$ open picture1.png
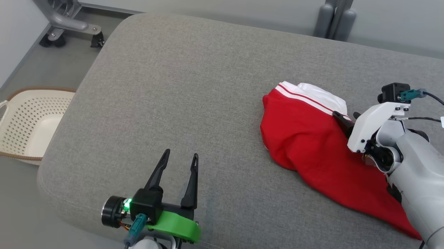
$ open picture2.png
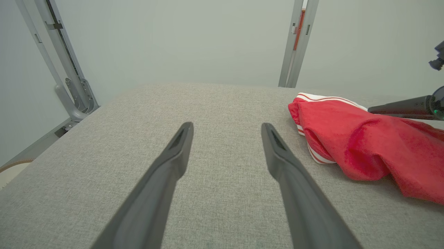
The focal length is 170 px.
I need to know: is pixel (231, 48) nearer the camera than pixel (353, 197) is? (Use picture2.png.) No.
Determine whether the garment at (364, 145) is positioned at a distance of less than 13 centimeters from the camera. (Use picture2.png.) No.
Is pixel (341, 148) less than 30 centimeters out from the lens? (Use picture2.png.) Yes.
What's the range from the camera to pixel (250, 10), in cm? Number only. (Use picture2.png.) 62.2
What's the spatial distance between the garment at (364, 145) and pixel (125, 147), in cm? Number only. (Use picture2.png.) 32.8
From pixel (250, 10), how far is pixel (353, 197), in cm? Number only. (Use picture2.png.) 65.7
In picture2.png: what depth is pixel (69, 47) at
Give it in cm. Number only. 76.2
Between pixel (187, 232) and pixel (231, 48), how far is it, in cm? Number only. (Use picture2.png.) 67.9
